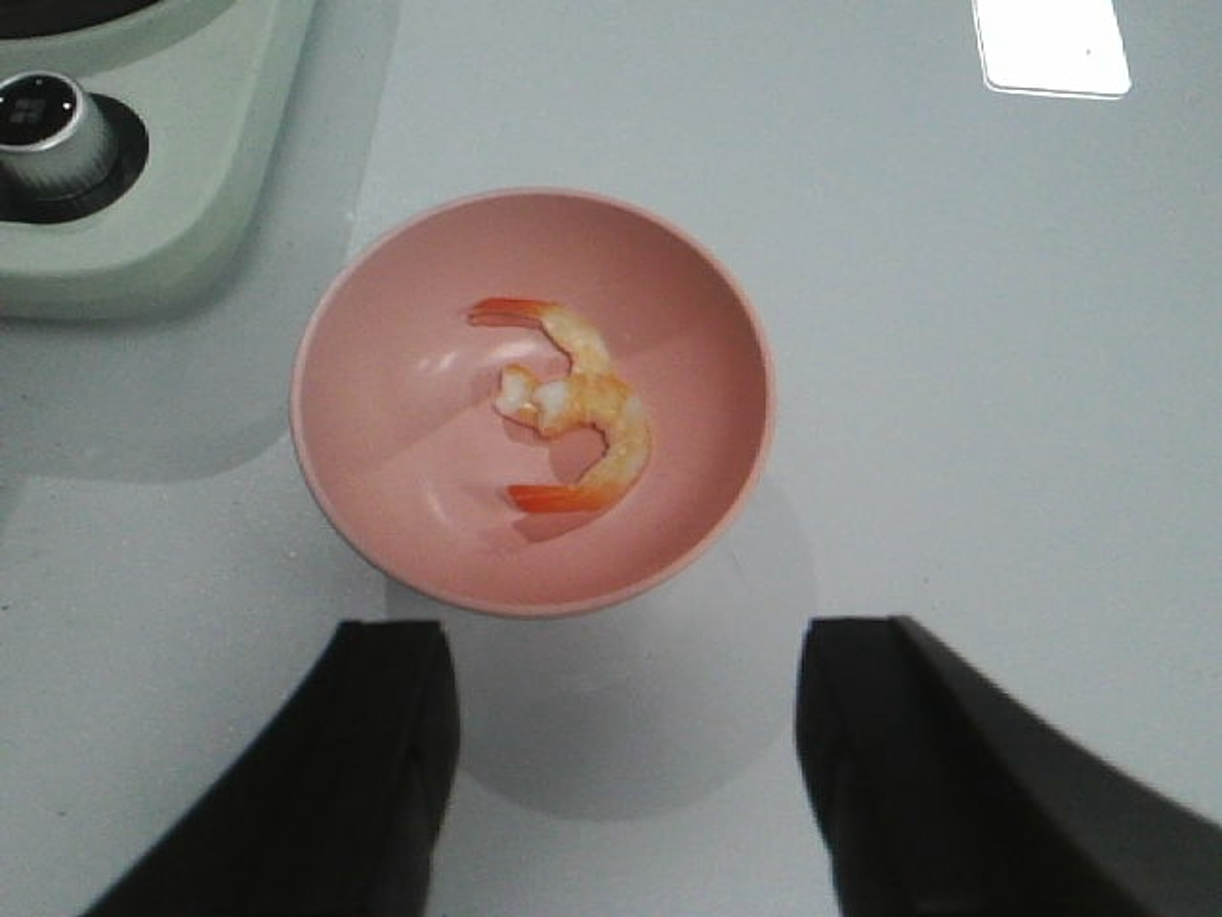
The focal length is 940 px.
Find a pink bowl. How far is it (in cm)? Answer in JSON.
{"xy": [409, 457], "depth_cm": 30.6}
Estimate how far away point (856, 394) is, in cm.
33.9
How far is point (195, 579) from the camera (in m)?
0.299
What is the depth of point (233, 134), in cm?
30.2
